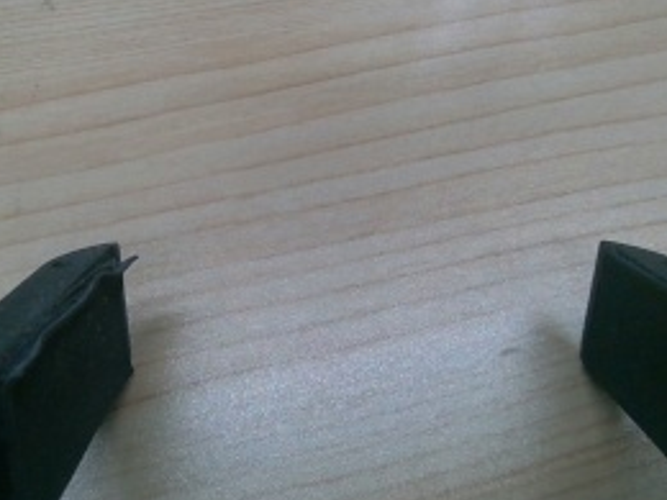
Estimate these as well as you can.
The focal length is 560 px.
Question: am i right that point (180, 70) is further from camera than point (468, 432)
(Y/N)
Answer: Y

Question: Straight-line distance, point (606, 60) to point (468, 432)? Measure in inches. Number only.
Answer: 3.9

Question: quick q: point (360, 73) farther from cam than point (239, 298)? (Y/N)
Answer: Y

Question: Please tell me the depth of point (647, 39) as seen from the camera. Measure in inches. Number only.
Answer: 5.7

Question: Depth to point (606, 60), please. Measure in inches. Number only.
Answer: 5.5

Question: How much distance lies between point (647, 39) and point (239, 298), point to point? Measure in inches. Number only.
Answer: 4.8

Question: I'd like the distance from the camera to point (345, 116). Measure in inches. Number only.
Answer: 5.1

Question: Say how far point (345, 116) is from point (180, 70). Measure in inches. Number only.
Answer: 1.7

